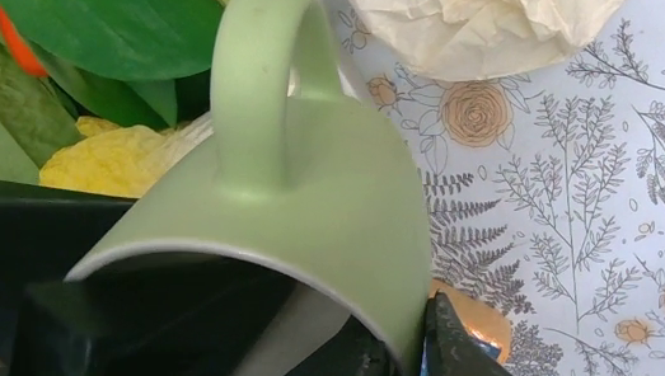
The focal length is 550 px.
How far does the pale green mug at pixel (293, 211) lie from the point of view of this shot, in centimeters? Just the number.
11.1
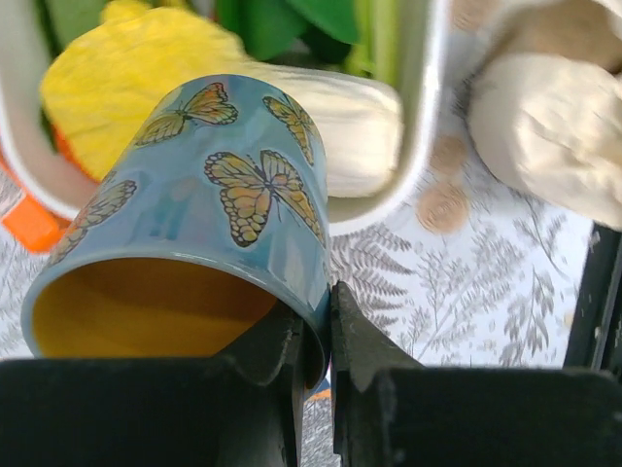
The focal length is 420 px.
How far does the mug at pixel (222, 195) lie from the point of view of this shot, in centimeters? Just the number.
11.3
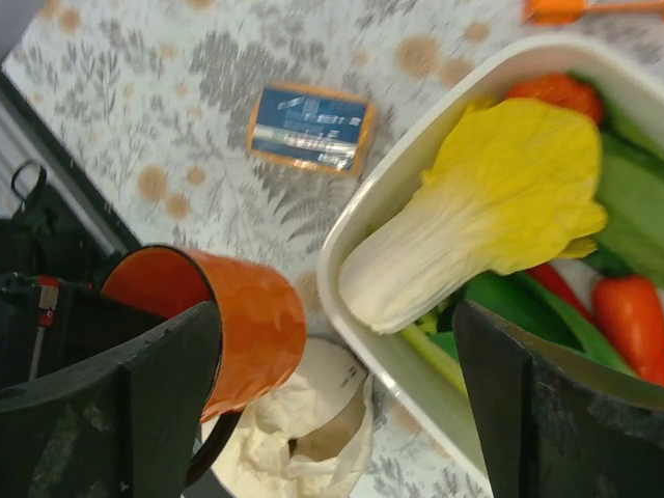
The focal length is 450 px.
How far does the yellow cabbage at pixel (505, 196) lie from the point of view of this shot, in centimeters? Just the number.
30.0
